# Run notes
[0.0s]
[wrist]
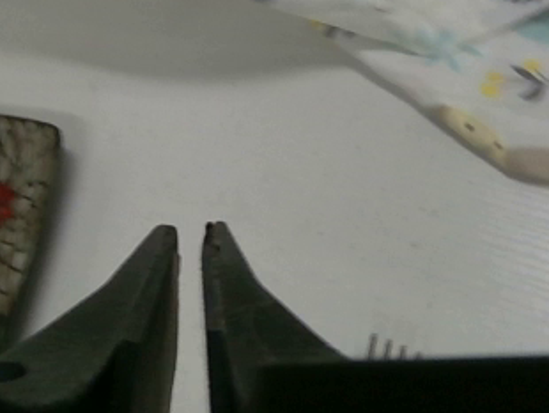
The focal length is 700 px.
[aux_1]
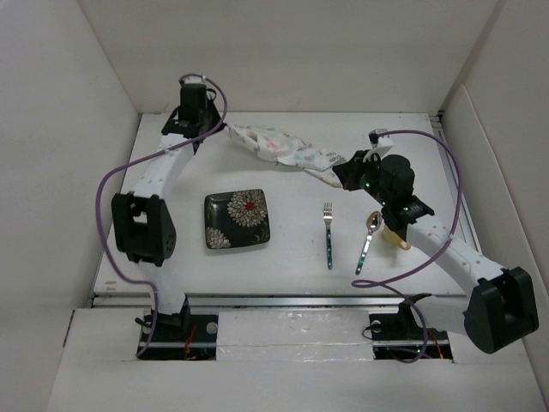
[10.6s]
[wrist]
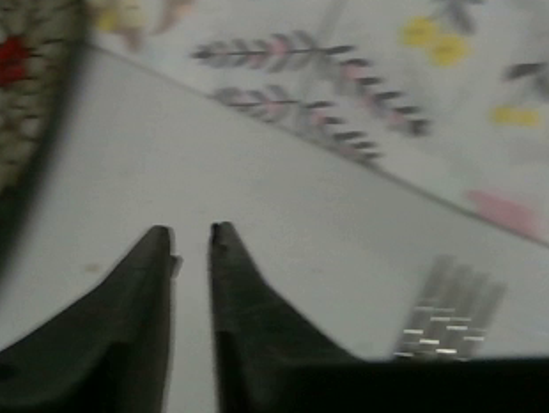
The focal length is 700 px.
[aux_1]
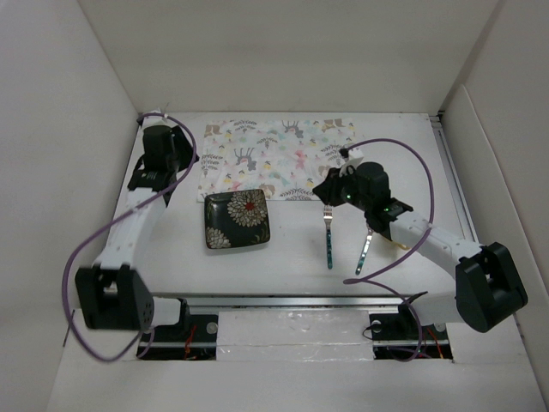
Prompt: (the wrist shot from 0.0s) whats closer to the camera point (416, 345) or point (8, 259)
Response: point (416, 345)

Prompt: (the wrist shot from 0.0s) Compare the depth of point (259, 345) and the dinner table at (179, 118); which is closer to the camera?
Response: point (259, 345)

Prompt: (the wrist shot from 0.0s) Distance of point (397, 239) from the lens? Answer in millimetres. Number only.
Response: 330

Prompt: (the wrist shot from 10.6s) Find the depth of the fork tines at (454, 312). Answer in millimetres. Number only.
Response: 272

